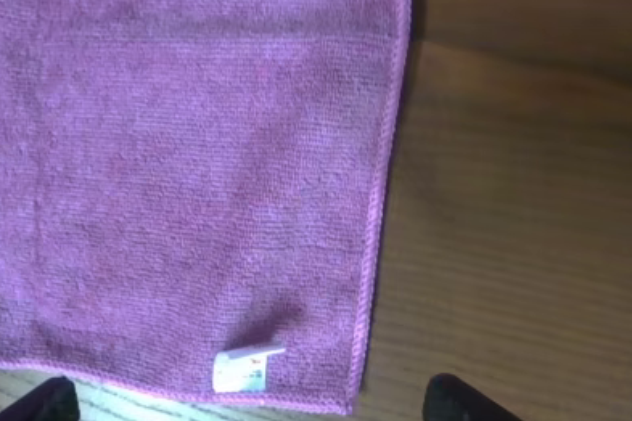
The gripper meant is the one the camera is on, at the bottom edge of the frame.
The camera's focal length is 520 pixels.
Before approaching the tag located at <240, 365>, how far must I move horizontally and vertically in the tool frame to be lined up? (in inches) left by 0.1 inches, down by 2.3 inches
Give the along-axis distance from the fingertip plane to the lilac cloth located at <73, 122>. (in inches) 5.3 inches
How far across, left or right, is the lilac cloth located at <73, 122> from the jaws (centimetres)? left by 7.0 centimetres
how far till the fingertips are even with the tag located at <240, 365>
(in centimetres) 8.7 centimetres
